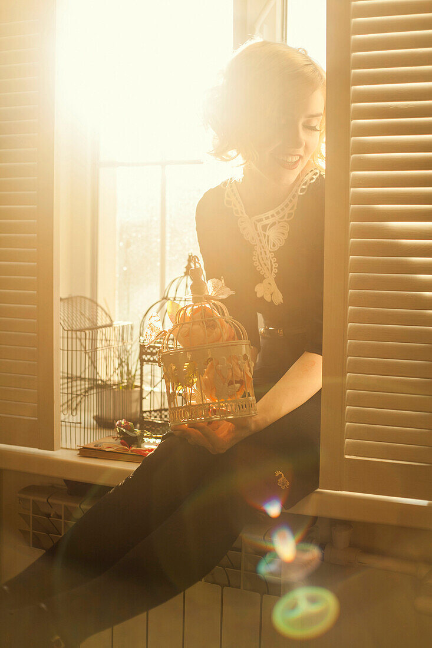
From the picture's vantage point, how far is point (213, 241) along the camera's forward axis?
137 cm

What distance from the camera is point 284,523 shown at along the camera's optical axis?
1.18m

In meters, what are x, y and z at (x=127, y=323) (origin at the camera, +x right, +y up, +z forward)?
(-0.37, 0.00, 2.27)

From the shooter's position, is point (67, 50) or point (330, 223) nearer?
point (330, 223)

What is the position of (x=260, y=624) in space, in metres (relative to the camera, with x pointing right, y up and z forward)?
(0.10, -0.68, 1.23)

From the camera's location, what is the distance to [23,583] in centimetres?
99

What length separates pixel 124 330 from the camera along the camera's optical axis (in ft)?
7.55

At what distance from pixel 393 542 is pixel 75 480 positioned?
2.41 feet

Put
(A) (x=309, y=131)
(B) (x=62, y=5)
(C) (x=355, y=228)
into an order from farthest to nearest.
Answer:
(B) (x=62, y=5), (A) (x=309, y=131), (C) (x=355, y=228)

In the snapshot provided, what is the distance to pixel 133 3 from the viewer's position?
7.36 ft

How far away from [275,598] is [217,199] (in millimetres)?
946

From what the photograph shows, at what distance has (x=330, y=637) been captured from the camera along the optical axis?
116 centimetres

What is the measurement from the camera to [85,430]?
6.25 ft

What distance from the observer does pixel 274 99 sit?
3.95 ft

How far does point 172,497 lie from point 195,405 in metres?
0.20

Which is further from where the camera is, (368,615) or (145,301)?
(145,301)

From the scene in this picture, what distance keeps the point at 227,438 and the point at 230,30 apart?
1629 millimetres

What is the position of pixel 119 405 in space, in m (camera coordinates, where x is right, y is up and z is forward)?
(-0.35, -0.30, 2.00)

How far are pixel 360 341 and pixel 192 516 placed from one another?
1.49 feet

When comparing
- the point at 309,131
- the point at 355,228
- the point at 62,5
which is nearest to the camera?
the point at 355,228

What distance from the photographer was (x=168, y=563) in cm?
99

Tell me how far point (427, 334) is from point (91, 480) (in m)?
0.81

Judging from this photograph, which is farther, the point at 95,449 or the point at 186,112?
the point at 186,112
